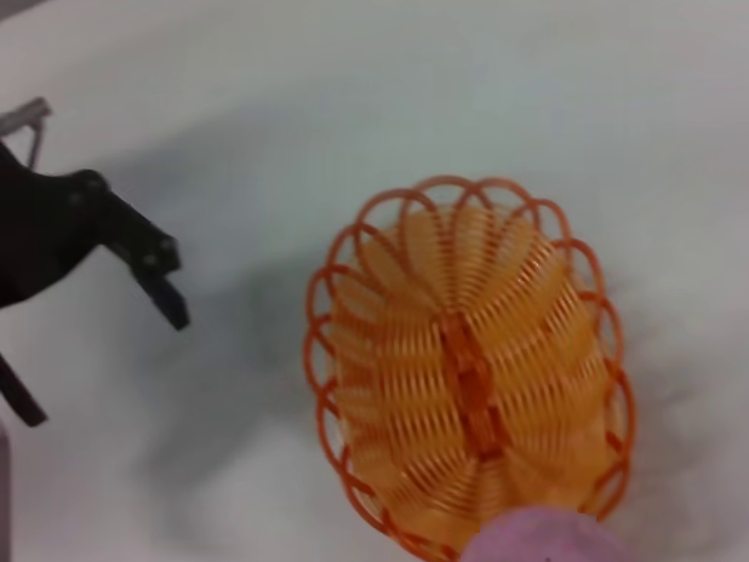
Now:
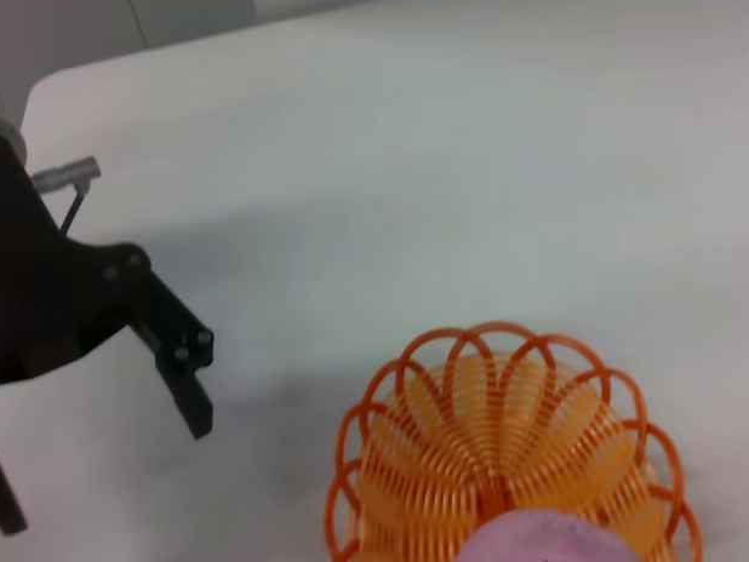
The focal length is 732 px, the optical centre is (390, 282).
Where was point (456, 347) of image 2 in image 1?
[403, 206]
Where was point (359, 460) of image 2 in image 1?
[329, 314]
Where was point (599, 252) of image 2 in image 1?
[534, 107]
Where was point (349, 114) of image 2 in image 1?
[285, 14]
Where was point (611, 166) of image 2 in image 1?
[540, 24]
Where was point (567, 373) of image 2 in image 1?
[504, 212]
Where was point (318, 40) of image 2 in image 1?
out of view
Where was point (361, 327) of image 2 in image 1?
[322, 210]
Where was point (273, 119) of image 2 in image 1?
[212, 31]
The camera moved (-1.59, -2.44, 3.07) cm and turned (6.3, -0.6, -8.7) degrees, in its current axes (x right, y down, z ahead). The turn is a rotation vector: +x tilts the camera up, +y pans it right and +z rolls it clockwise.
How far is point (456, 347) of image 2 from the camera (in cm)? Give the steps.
Same point in image 1: (403, 206)
Lens distortion: small
Without the rotation = (403, 206) rotated by (-6.3, 0.6, 8.7) degrees = (416, 290)
Parallax in y = 290 - 347 = -57 px
Pixels from centre = 290 - 282 = 8 px
Depth = (focal length * move down - pixels from centre * move ahead) / parallax = (732 * (-2.44) - 8 * 3.07) / (-57) = (-1786.08 - 24.56) / (-57) = -1810.64 / (-57) = 31.8 cm
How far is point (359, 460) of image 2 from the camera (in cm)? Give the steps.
Same point in image 1: (329, 314)
Lens distortion: small
Without the rotation = (329, 314) rotated by (-6.3, 0.6, 8.7) degrees = (326, 386)
Parallax in y = 386 - 460 = -74 px
Pixels from centre = 386 - 282 = 104 px
Depth = (focal length * move down - pixels from centre * move ahead) / parallax = (732 * (-2.44) - 104 * 3.07) / (-74) = (-1786.08 - 319.28) / (-74) = -2105.36 / (-74) = 28.5 cm
